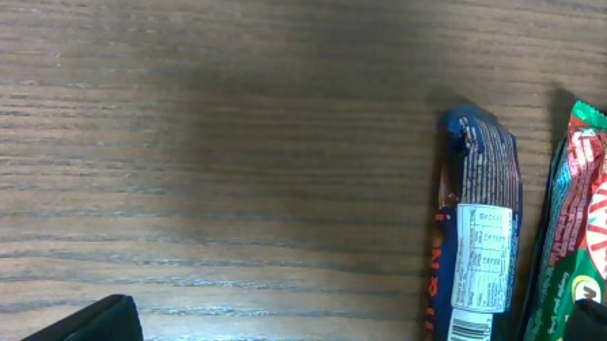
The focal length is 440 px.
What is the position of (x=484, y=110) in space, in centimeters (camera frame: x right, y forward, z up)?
(8.5, 20.0, 2.8)

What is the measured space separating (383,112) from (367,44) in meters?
0.033

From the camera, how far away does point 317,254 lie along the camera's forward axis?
0.190 meters

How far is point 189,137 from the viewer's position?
19.3 cm

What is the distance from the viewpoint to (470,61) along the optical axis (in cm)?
20.6

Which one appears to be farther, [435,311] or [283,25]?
[283,25]

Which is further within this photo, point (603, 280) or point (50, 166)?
point (50, 166)

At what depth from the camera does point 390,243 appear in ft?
0.633

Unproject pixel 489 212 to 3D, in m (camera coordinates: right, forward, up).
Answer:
(0.074, 0.169, -0.017)

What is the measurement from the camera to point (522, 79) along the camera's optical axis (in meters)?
0.207

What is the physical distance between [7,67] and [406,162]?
17.2 cm

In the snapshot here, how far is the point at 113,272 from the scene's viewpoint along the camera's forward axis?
0.184 metres

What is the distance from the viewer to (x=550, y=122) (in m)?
0.205

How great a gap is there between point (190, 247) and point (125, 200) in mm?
33

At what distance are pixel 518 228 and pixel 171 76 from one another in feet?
0.525

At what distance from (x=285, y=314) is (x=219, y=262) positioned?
0.035 metres

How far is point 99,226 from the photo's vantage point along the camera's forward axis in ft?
0.612

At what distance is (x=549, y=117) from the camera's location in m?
0.205

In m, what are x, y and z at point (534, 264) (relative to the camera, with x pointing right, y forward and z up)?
(0.107, 0.195, -0.044)

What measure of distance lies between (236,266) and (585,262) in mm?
144
